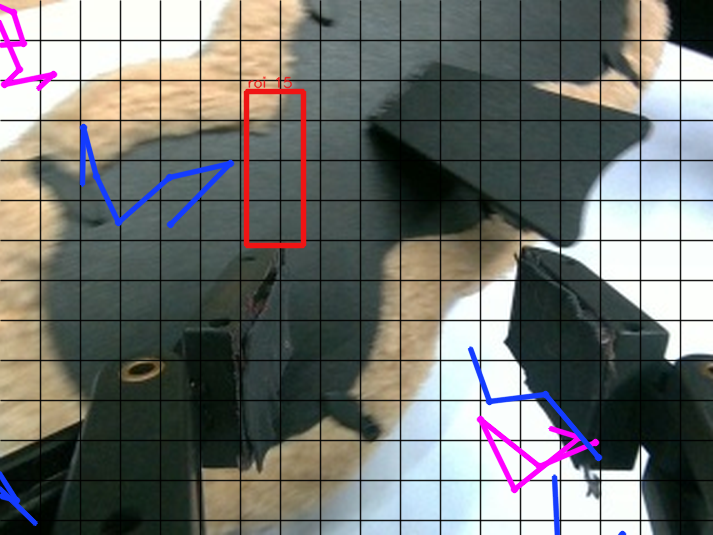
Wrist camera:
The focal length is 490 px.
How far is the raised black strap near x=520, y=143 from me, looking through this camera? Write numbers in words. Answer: Fourteen centimetres
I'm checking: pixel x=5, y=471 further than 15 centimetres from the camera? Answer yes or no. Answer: No
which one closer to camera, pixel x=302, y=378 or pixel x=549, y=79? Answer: Pixel x=302, y=378
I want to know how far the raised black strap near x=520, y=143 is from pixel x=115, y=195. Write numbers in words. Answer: Eleven centimetres
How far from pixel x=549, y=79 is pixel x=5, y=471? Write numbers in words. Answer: Twenty centimetres
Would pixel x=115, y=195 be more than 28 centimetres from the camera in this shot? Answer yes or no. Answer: No
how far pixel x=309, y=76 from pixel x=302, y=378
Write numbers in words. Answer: Nine centimetres
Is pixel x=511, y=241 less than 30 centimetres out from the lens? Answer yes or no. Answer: Yes
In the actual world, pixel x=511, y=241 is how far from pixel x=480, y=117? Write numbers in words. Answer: Four centimetres
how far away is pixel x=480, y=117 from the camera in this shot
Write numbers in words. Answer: Fourteen centimetres
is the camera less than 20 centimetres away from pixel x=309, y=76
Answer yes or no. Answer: Yes
